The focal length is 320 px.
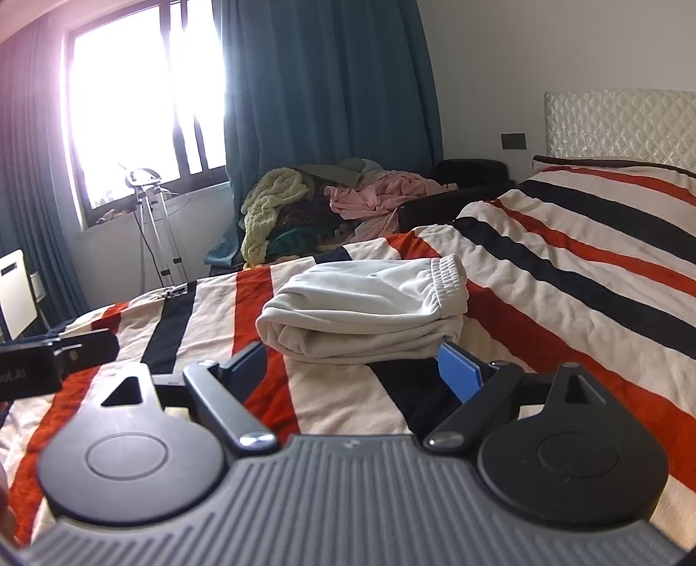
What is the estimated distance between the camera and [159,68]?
1545 millimetres

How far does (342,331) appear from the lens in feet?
1.479

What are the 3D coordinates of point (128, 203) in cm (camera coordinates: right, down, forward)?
(-145.2, -44.9, 166.4)

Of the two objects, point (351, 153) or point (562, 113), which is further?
point (351, 153)

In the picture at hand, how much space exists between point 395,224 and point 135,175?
1.398 m

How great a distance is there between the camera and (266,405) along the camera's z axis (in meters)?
0.395

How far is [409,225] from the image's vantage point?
1412 millimetres

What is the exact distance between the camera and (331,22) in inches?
64.75

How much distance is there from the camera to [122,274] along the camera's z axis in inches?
66.37

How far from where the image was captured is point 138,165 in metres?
1.704

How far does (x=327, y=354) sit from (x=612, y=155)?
50.16 inches

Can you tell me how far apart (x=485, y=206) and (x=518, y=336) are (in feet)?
1.841

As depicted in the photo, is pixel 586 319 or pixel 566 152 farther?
pixel 566 152

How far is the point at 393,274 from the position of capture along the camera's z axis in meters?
0.525

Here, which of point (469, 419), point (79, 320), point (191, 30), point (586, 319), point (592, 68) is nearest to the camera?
point (469, 419)

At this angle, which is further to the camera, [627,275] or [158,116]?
[158,116]

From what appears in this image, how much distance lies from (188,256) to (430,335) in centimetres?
176.9

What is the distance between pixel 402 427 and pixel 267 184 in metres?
1.569

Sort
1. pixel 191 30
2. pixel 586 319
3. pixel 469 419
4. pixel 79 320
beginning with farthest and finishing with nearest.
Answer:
pixel 191 30, pixel 79 320, pixel 586 319, pixel 469 419

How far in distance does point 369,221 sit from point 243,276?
0.803m

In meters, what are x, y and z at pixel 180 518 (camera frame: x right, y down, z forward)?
(-0.027, 0.038, 0.034)

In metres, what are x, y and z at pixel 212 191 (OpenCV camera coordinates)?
(-0.852, -0.490, 1.753)

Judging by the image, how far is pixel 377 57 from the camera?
1.811 m
